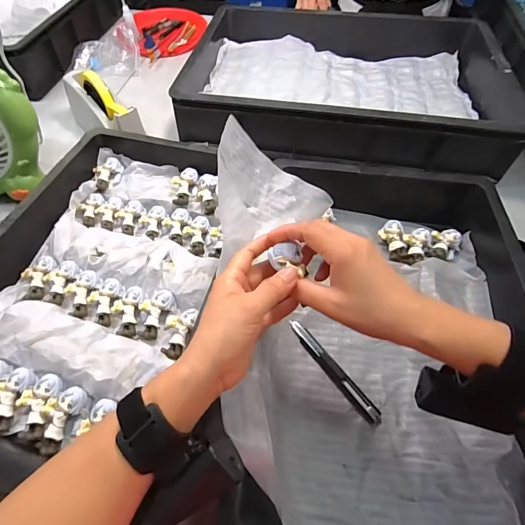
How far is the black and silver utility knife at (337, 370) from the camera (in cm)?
42.1
